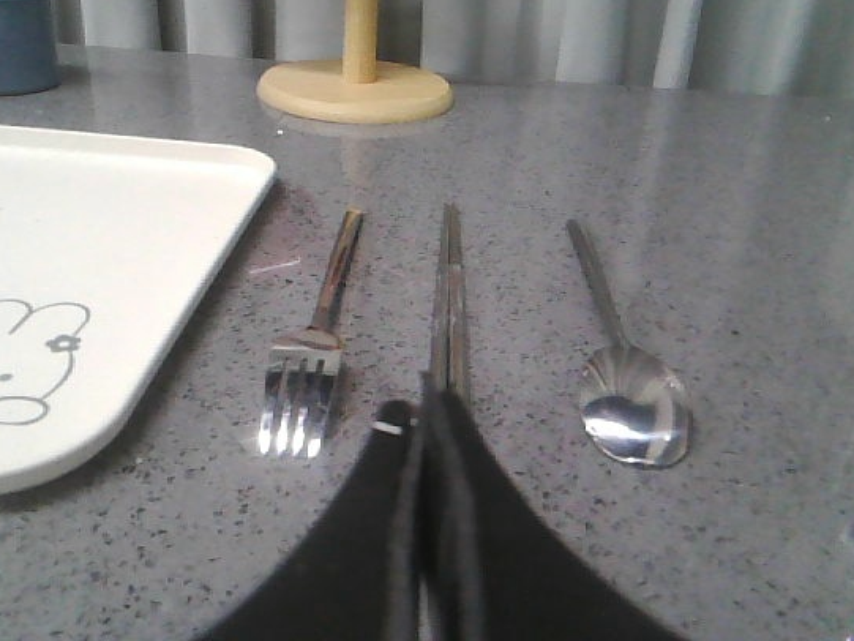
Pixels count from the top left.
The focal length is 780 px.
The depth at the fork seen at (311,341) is 27.1cm.
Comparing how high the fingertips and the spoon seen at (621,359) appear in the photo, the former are lower.
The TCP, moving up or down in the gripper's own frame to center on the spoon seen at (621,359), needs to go 7.2cm down.
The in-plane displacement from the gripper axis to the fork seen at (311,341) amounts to 3.9cm left and 5.6cm down.
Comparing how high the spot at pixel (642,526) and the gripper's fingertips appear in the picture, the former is lower.
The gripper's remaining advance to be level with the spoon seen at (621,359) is 16.0cm.
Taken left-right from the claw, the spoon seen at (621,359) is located 7.5cm right.
